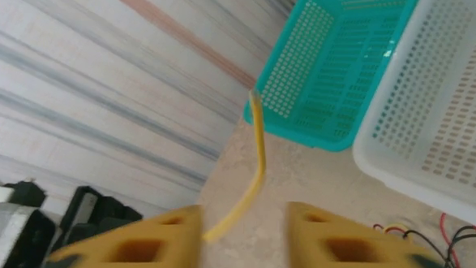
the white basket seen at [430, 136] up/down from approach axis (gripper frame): Down: 17.6 cm
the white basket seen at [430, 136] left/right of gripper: Right
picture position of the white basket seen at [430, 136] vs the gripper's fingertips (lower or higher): Higher
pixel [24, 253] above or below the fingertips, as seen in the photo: Below
